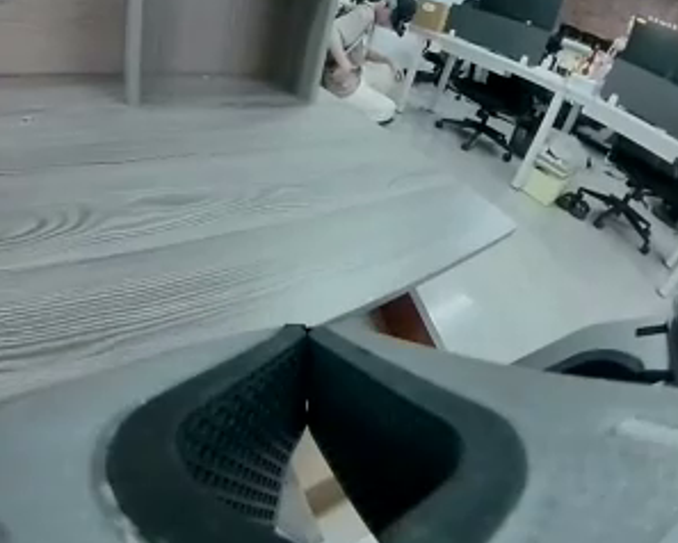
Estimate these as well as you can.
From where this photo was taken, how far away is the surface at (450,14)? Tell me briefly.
2.03 m or so.

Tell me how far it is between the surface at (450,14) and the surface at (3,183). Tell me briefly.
roughly 2.81 m

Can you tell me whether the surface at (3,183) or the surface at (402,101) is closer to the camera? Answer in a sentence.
The surface at (3,183) is the nearer one.

